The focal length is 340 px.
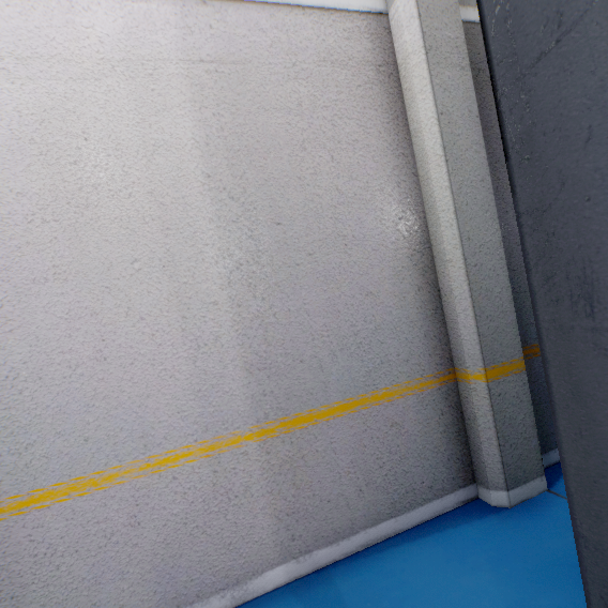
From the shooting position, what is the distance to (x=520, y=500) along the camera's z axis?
2.58m

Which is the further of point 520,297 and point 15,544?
point 520,297

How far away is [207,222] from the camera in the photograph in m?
2.29

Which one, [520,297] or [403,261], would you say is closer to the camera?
[403,261]

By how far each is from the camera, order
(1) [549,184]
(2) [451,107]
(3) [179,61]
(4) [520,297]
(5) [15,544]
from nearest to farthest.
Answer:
(1) [549,184]
(5) [15,544]
(3) [179,61]
(2) [451,107]
(4) [520,297]

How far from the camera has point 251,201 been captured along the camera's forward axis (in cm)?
239

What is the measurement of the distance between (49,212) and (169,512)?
193 cm

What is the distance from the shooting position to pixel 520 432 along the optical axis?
2.63m

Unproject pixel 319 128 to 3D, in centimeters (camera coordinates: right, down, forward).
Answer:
(12, -129, 257)

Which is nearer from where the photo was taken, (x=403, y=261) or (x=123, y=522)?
(x=123, y=522)

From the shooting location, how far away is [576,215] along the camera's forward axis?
2.43 feet

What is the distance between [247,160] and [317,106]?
699 mm

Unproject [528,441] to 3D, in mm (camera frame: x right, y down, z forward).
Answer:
(1777, 1091, 2642)

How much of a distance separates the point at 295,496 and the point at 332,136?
2.61m

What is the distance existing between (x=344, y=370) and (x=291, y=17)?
8.56ft

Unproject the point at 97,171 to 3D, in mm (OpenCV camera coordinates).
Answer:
(-1249, -799, 2132)

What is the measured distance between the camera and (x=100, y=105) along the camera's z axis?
2163mm

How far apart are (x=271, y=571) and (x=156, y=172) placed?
2.72 meters

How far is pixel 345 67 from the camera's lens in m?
2.67

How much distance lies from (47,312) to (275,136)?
1.84 m

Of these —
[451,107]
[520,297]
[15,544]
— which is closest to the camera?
[15,544]

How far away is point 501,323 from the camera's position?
2.64 metres

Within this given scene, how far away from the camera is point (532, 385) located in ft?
9.81
